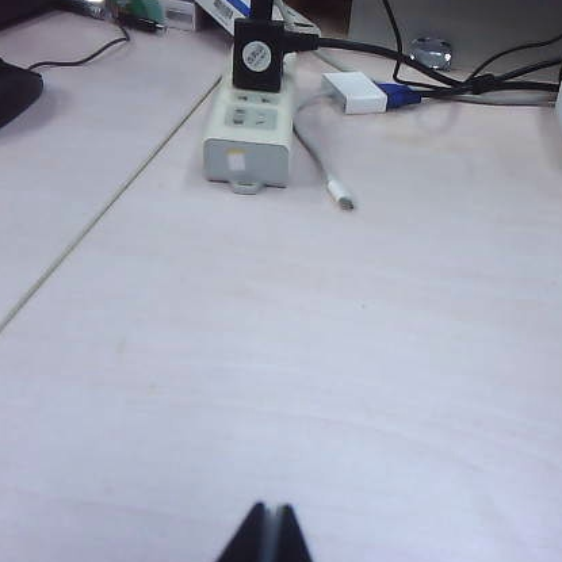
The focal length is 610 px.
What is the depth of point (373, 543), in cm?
22.2
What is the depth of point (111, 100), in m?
0.493
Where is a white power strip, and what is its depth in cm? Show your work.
Position in the image: (249, 125)
Opposite edges: (208, 120), (291, 127)
Size in pixels = sqrt((291 - 208)**2 + (127 - 120)**2) = 83 px
Real size ~ 5.5 cm
Distance = focal length * real size / size in pixels = 610 * 5.5 / 83 = 40.4 cm
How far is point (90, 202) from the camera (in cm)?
37.5
